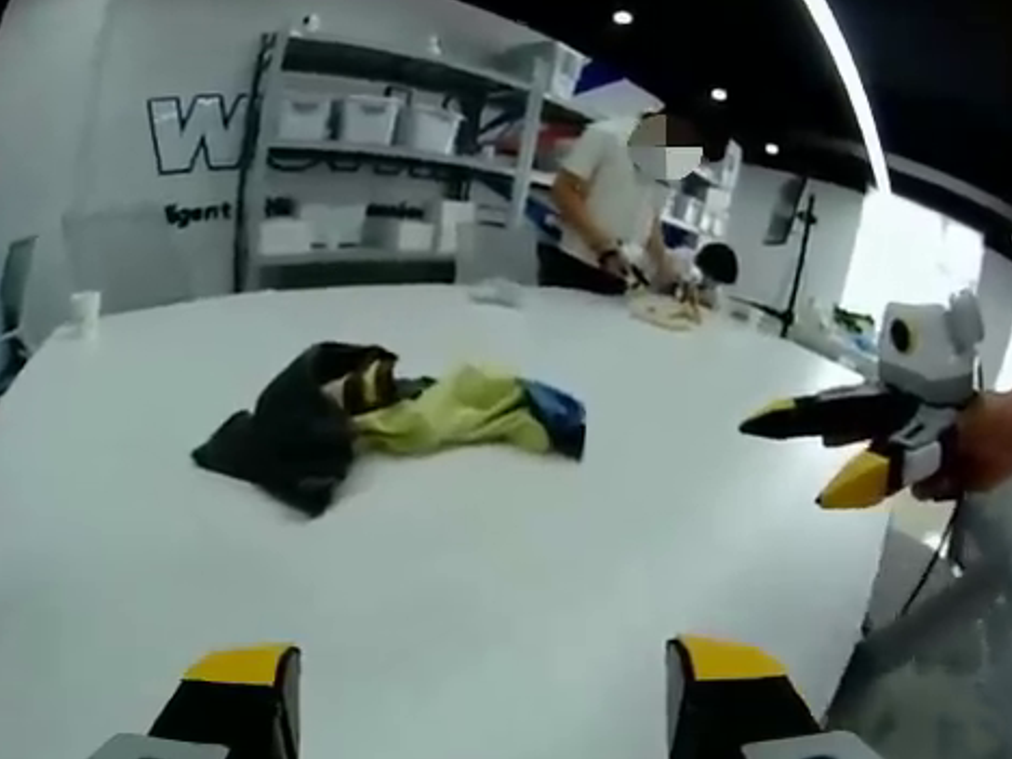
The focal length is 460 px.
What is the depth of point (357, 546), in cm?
31.2
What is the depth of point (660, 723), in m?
0.213
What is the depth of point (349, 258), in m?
2.103
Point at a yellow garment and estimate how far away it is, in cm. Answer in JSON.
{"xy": [474, 405], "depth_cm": 47.6}
